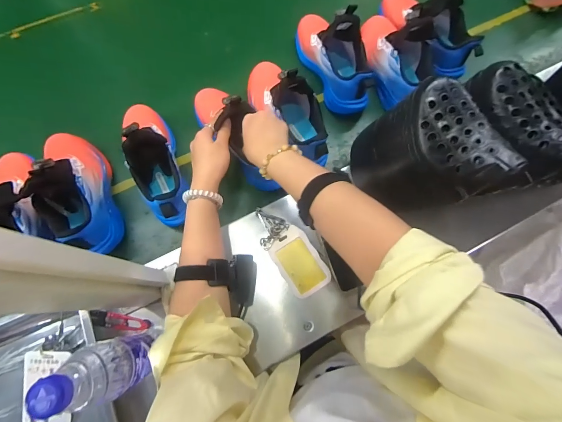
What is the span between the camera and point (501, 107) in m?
0.35

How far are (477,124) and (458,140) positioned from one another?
0.03m

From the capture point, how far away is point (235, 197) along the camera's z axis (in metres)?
0.57

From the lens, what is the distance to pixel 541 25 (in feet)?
2.44

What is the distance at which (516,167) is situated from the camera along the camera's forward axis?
1.017 ft

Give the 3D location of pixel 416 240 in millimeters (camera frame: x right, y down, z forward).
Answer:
(123, 27, 267)

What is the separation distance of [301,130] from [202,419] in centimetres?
46.7

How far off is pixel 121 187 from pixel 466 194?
56.5 centimetres

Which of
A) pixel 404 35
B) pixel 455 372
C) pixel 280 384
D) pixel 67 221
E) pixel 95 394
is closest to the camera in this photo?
pixel 455 372

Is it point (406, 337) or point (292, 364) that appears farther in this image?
point (292, 364)

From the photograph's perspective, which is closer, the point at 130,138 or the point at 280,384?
the point at 280,384

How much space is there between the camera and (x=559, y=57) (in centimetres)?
67.8

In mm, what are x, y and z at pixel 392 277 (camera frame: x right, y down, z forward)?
(98, 58, 258)

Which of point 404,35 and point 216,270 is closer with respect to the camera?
point 216,270

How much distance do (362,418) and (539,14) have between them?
101.6cm

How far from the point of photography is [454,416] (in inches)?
8.06

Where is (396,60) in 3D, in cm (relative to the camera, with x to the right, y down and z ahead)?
(21.7, -28.3, 55.4)

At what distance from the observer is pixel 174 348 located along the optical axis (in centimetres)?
32.0

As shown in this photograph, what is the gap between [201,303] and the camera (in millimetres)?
330

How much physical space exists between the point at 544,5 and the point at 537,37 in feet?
0.22

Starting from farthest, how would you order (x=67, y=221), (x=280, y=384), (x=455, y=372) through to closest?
(x=67, y=221) > (x=280, y=384) > (x=455, y=372)

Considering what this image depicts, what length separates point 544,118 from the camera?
0.33m

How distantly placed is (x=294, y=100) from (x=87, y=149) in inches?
15.64
